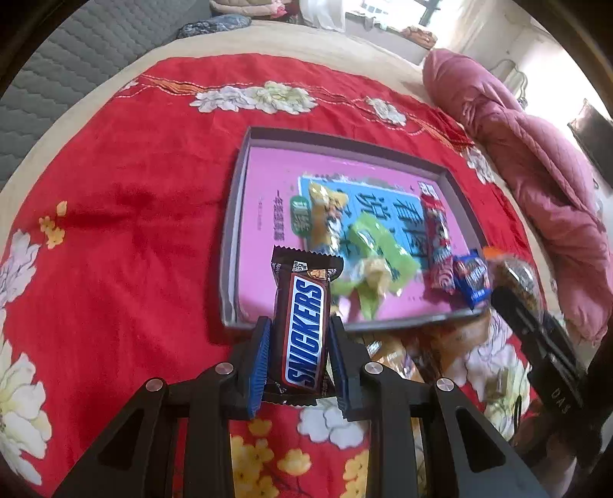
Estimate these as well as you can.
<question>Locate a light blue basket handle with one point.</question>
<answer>No light blue basket handle visible.</answer>
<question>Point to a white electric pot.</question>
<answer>White electric pot not visible.</answer>
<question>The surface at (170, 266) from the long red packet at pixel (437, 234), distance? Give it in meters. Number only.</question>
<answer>0.25</answer>
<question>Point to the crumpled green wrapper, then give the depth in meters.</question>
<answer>(372, 264), 0.18 meters</answer>
